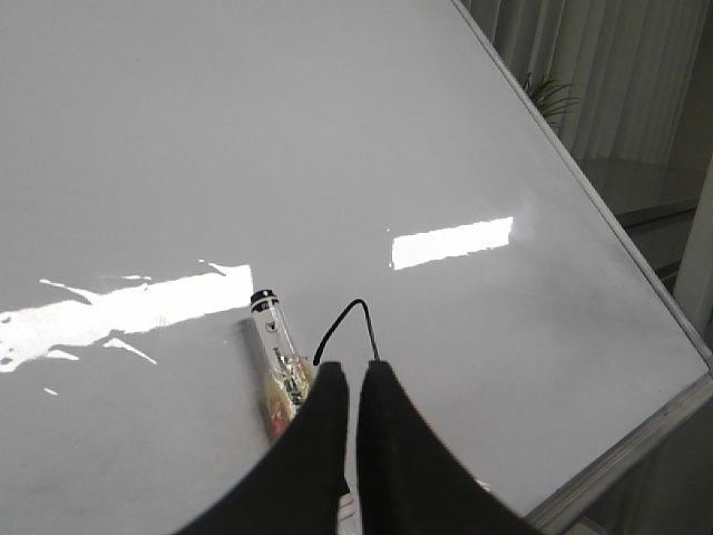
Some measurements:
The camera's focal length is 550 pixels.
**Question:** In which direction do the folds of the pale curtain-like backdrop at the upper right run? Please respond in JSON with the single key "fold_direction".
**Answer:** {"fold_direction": "vertical"}

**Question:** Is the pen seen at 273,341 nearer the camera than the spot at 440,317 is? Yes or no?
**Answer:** yes

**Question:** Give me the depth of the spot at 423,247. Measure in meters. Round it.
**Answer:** approximately 0.40 meters

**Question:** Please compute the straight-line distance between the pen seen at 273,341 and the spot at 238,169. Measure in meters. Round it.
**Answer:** approximately 0.12 meters

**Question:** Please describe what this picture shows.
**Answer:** The picture shows dark gripper fingers in front of a large, glossy white board, with a white marker bearing a printed label near them, bright reflections on the board, and a plant and a pale backdrop behind it.

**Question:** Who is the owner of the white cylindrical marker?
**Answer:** The photo cannot show that.

